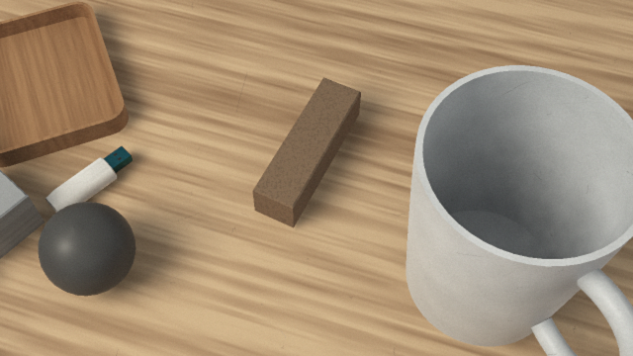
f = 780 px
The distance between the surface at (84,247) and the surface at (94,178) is 2.4 inches.
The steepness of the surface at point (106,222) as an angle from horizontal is 36°.
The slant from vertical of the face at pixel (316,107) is 90°.
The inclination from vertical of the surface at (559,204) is 5°.
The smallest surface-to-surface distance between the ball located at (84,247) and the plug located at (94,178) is 0.6 inches.
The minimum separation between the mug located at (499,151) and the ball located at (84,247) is 4.9 inches.
